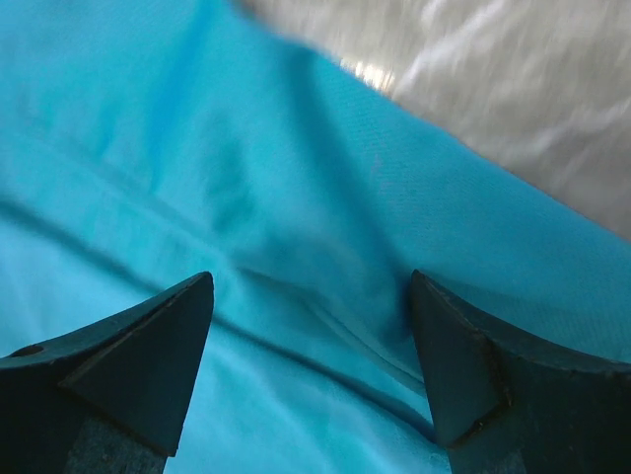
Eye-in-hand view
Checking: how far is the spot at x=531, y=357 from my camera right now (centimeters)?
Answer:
Around 6.9 centimeters.
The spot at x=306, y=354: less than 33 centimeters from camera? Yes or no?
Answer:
Yes.
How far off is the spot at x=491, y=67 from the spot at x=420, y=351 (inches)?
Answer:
Around 3.8 inches.
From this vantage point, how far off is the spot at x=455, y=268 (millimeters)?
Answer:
Around 141 millimeters.
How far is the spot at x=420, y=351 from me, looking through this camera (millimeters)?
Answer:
Around 132 millimeters.
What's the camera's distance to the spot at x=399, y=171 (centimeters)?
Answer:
Around 14.0 centimeters.
